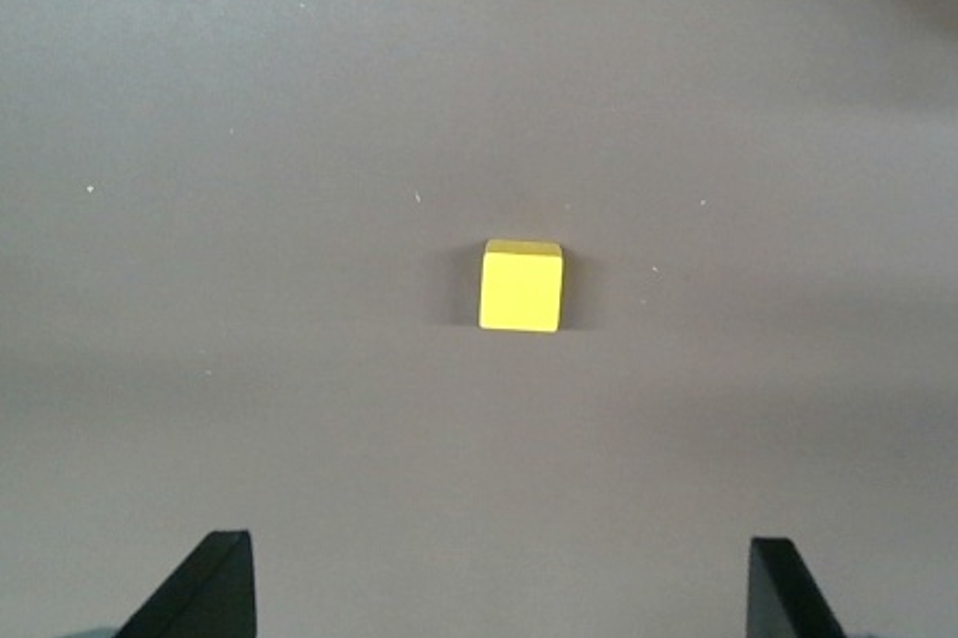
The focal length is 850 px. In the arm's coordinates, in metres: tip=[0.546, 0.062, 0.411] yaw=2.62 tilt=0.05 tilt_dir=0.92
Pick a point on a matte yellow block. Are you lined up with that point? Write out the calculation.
Matte yellow block: pixel (523, 271)
Going straight down, the gripper lands at: (545, 247)
Gap right in the picture ≈ -0.014 m
Gap up in the picture ≈ -0.012 m
Picture right, in the arm's axes = (cos(yaw), sin(yaw)) = (cos(2.62), sin(2.62)) = (-0.867, 0.498)
Picture up, in the arm's axes = (-sin(yaw), cos(yaw)) = (-0.498, -0.867)
Move = gap right × picture right + gap up × picture up = -0.014 × (-0.867, 0.498) + (-0.012) × (-0.498, -0.867) = (0.018, 0.003) m
New position = tip + move = (0.546, 0.062) + (0.018, 0.003) = (0.564, 0.065) m
Length of the move = √(0.018² + 0.003²) = 0.018 m
Lined up (within 0.02 m)? 0.018 < 0.02, so yes
